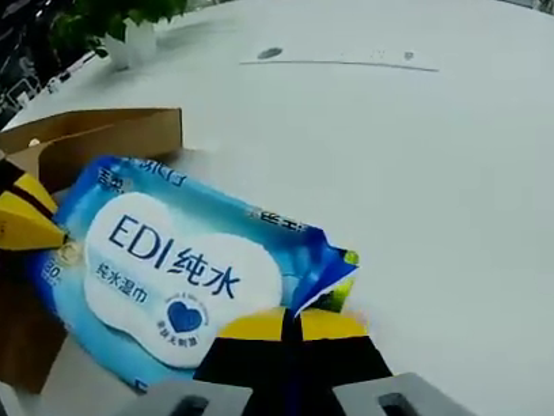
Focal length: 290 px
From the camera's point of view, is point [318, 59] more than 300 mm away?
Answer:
yes
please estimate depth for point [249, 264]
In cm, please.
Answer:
14 cm
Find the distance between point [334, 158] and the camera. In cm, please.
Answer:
23 cm
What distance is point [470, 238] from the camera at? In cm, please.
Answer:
15 cm
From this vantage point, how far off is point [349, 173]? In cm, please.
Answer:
21 cm
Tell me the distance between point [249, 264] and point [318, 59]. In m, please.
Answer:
0.33 m
